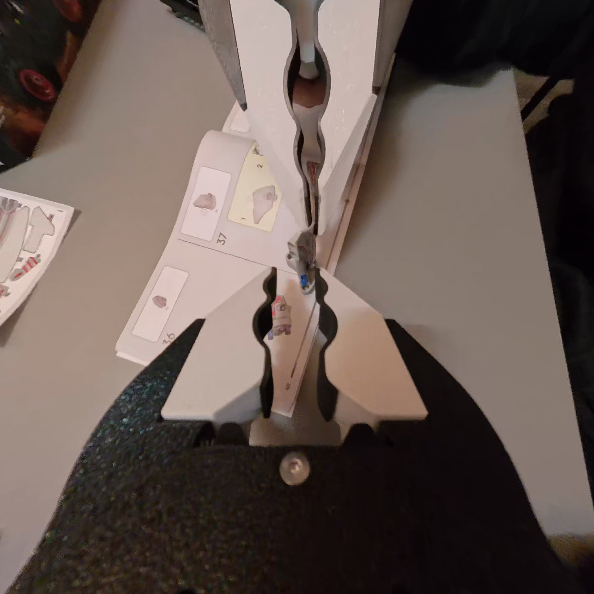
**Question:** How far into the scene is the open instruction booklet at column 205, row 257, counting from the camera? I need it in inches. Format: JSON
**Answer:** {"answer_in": 7.4}

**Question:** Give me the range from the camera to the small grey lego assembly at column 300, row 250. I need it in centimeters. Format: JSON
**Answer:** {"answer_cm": 14.3}

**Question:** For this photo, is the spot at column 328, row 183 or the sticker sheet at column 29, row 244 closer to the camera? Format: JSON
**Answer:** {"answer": "spot at column 328, row 183"}

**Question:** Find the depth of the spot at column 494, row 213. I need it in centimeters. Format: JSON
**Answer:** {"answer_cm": 19.1}

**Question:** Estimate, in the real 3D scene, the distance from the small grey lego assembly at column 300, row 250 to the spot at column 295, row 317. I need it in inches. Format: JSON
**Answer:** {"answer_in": 2.0}

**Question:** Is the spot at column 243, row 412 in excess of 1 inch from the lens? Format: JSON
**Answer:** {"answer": true}

